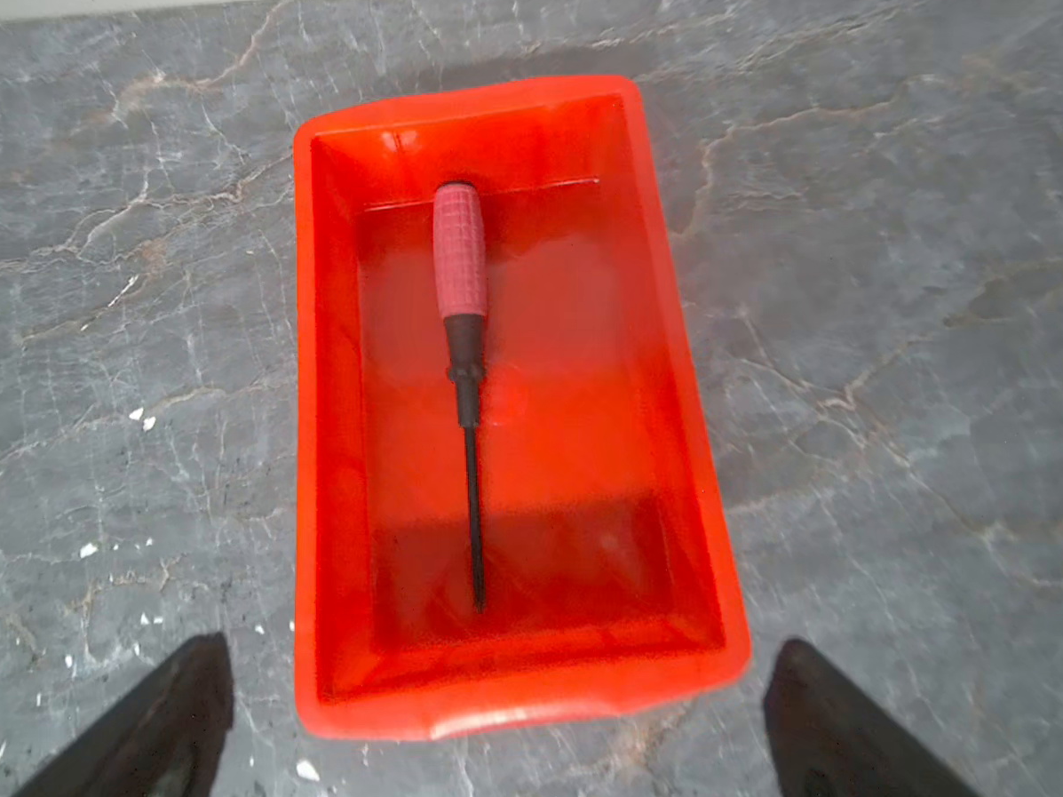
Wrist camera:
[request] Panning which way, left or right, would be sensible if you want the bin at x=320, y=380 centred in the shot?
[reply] Left
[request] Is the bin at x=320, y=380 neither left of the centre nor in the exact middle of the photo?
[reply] No
